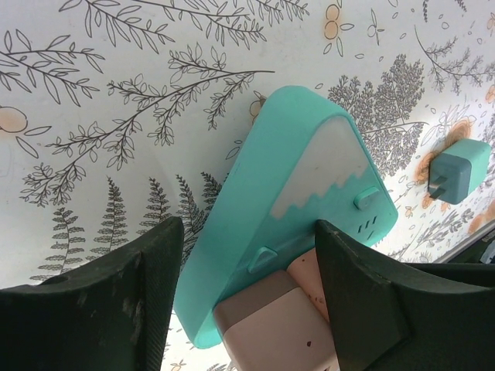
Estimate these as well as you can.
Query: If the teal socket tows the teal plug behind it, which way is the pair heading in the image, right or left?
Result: left
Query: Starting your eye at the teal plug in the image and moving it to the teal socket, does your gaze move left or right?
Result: left
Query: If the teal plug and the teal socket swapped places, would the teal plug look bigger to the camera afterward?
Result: yes
